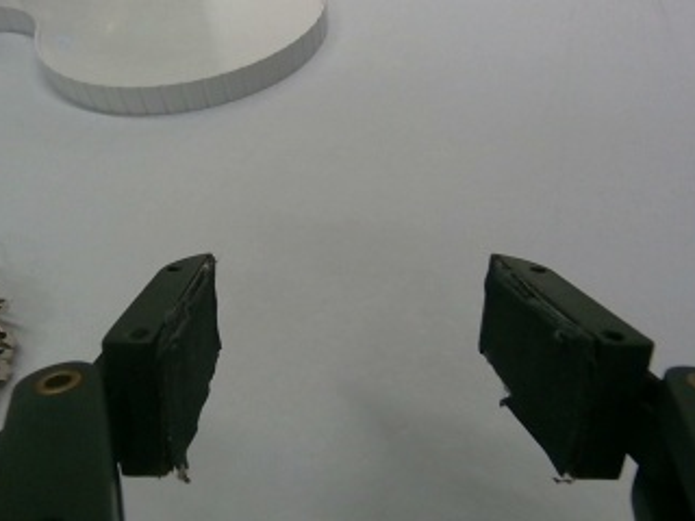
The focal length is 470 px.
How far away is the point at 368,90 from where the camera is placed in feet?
0.784

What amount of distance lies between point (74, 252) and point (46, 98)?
0.390ft

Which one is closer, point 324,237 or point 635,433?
point 635,433

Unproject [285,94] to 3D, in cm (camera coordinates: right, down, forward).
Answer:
(-3.2, -8.4, 23.7)

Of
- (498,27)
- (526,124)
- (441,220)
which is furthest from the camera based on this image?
(498,27)

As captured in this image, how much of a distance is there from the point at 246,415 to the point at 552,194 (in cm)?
14.4

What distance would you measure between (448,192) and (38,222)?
0.555 feet

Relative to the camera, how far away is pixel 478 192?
0.640 ft

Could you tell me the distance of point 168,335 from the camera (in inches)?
2.79

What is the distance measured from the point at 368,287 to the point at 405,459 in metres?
0.058

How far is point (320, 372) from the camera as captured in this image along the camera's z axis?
14.7 centimetres

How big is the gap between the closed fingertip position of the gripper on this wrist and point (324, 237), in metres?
0.070

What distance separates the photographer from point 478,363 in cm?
15.0

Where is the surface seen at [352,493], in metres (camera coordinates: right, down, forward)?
(0.001, 0.063, 0.126)

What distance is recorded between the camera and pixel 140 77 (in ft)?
0.741

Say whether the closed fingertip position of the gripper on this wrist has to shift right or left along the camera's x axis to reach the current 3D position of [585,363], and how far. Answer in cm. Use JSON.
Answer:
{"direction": "right", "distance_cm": 3.5}

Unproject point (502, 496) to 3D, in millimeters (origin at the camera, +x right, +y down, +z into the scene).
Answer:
(41, 62, 127)

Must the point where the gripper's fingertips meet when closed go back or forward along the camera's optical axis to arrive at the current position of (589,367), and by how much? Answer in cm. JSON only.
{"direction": "back", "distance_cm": 4.2}

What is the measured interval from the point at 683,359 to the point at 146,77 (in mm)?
247

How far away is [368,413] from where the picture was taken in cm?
14.0

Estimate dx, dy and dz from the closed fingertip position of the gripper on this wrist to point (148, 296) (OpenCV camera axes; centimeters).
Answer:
(-3.4, 0.0, -3.3)

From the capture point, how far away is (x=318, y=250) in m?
0.176

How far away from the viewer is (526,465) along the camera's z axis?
0.432 feet

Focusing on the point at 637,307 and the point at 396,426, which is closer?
the point at 396,426

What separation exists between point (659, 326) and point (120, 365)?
16.2 cm

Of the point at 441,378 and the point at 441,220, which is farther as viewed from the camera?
the point at 441,220

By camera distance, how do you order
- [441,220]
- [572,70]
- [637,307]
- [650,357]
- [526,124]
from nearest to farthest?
1. [650,357]
2. [637,307]
3. [441,220]
4. [526,124]
5. [572,70]
